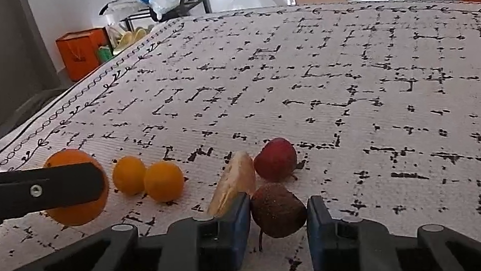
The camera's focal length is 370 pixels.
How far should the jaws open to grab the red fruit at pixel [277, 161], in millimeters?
21
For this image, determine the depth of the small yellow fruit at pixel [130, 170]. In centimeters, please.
22.0
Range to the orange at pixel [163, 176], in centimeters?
20.8
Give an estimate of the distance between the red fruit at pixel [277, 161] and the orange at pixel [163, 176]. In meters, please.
0.067
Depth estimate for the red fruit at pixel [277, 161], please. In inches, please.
8.0
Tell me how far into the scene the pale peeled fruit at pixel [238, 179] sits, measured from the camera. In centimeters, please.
17.9
